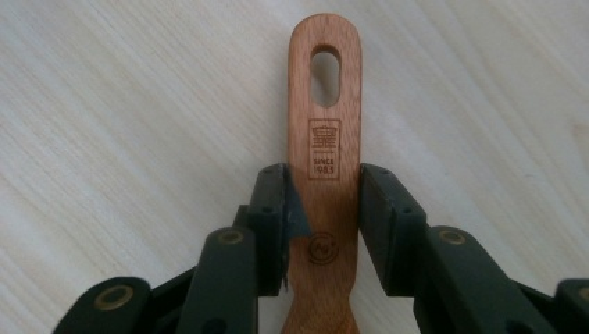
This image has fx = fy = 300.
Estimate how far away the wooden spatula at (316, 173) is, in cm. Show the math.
Actual span ≈ 2.1 cm
Endpoints: (291, 173), (359, 174)
Span in the image = sqrt((359 - 291)^2 + (174 - 173)^2) = 68 px
Distance from the camera = focal length * actual span / span in the image = 300 * 2.1 / 68 = 9.3 cm
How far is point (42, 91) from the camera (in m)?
0.120
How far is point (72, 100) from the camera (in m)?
0.120
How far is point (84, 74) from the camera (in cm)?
12.0
